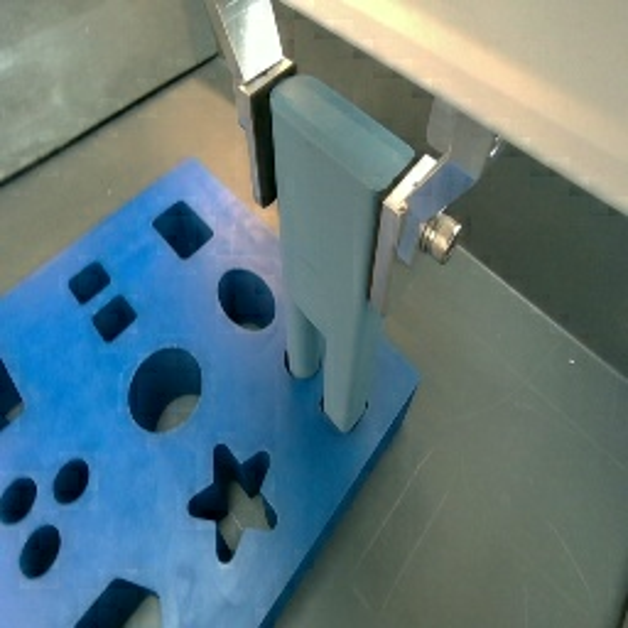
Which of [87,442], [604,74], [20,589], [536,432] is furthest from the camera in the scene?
[536,432]

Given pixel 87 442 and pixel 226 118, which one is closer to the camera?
pixel 87 442

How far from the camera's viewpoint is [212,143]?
1.351 feet

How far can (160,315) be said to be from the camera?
0.822ft

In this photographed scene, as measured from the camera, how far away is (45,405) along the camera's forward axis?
0.22m

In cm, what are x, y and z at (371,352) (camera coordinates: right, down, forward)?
(2.8, 1.3, 16.8)

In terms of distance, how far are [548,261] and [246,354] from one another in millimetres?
245

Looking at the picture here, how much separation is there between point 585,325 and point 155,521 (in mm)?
325

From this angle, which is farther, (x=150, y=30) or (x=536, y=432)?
(x=150, y=30)

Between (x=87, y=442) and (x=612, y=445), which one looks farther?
(x=612, y=445)

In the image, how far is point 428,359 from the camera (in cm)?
29.9

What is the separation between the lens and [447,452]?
266 millimetres

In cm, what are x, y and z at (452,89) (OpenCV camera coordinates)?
(2.9, -3.4, 7.6)

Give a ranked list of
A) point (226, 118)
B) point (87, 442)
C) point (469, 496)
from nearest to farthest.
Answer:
point (87, 442) → point (469, 496) → point (226, 118)

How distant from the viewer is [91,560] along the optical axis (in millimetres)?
185

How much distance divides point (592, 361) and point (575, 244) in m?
0.07

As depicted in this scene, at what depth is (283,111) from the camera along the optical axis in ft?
0.41

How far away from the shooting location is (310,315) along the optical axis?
17.4cm

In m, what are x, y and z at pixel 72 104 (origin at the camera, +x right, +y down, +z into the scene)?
(-0.251, -0.168, 0.405)

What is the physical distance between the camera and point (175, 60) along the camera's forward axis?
1.513ft

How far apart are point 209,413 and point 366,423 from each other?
9.1 centimetres

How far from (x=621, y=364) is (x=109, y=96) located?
52.6 cm

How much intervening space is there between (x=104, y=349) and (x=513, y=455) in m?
0.28
